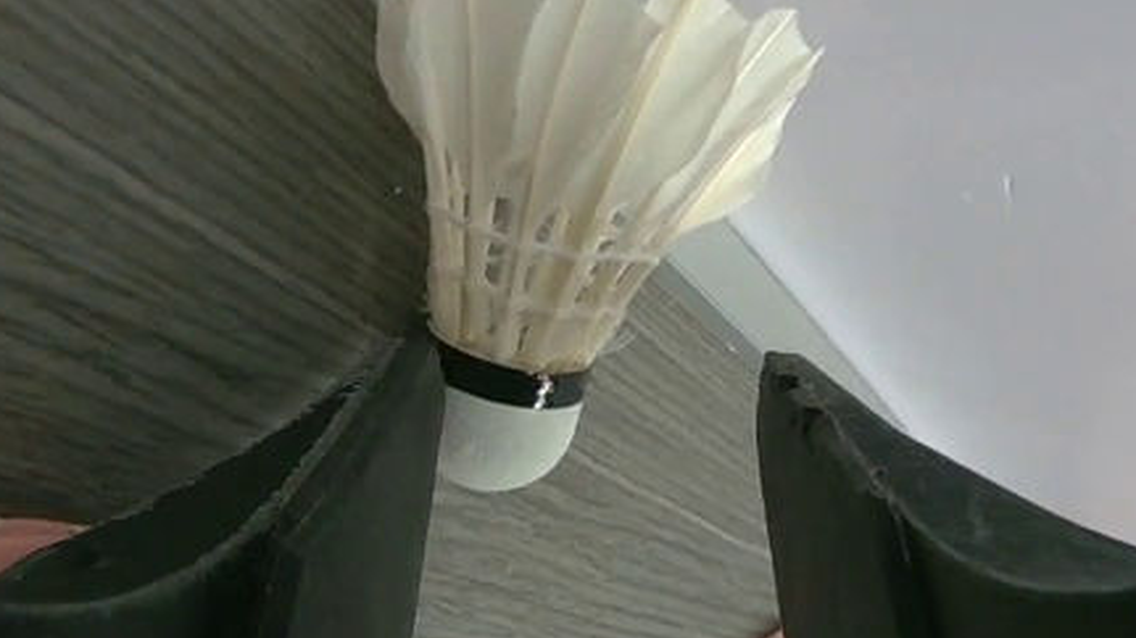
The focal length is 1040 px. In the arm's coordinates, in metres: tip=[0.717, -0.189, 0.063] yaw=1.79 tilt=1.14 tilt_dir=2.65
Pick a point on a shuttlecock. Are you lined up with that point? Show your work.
Shuttlecock: pixel (591, 119)
Where the gripper would land if it went straight down: (572, 373)
Error right in the picture ≈ -0.013 m
Error up in the picture ≈ 0.037 m
Picture right, in the arm's axes = (cos(yaw), sin(yaw)) = (cos(1.79), sin(1.79)) = (-0.217, 0.976)
Picture up, in the arm's axes = (-sin(yaw), cos(yaw)) = (-0.976, -0.217)
Move = error right · picture right + error up · picture up = -0.013 · (-0.217, 0.976) + 0.037 · (-0.976, -0.217) = (-0.033, -0.021) m
Target = tip + move = (0.717, -0.189) + (-0.033, -0.021) = (0.684, -0.210) m
Distance to move = √((-0.033)² + (-0.021)²) = 0.039 m
Lined up (within 0.02 m)? 0.039 ≥ 0.02, so no
